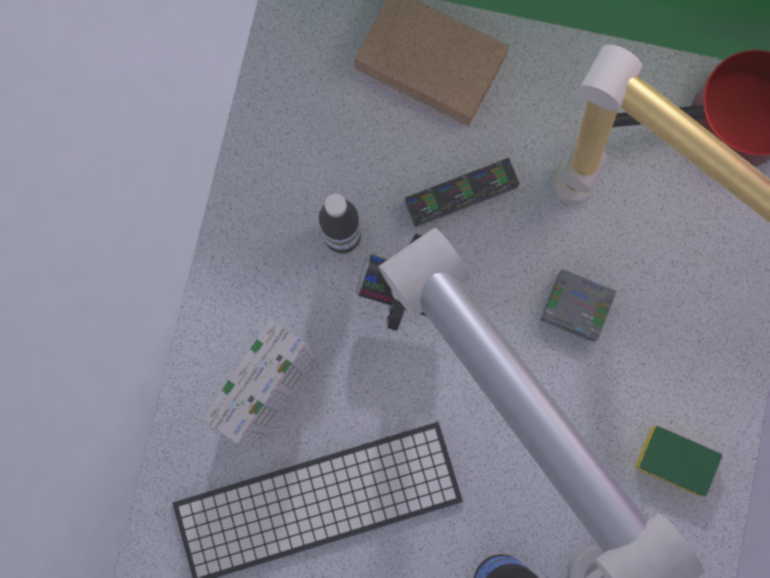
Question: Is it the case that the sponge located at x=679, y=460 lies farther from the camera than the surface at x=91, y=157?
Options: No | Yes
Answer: No

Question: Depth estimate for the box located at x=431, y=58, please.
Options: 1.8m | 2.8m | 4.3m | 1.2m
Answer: 1.8m

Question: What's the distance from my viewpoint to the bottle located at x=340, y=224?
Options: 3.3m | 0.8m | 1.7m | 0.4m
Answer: 1.7m

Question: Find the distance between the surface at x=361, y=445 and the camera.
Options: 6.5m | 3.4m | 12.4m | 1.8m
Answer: 1.8m

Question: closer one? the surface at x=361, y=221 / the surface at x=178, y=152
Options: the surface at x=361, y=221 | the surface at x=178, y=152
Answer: the surface at x=361, y=221

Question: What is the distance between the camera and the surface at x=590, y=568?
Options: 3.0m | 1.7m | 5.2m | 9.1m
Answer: 1.7m

